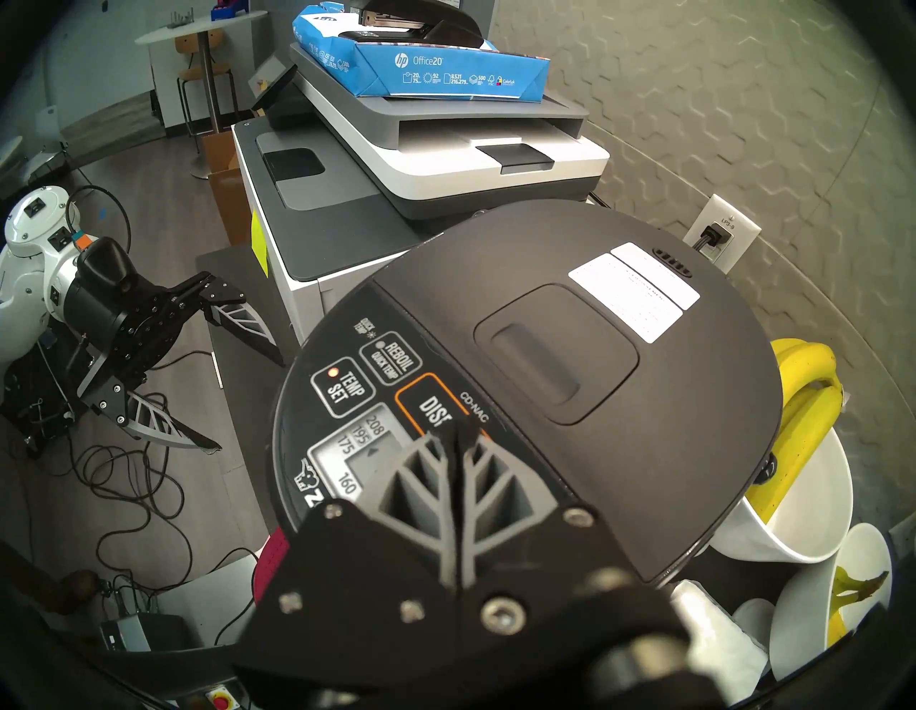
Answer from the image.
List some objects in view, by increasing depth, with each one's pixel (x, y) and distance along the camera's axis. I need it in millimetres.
- cardboard box: [406, 69], 293 mm
- black stapler: [430, 22], 330 mm
- white wall outlet: [743, 231], 376 mm
- black power plug: [714, 234], 379 mm
- white printer: [336, 195], 379 mm
- yellow sticky note: [259, 247], 467 mm
- cardboard box: [226, 184], 1557 mm
- wooden chair: [187, 44], 1939 mm

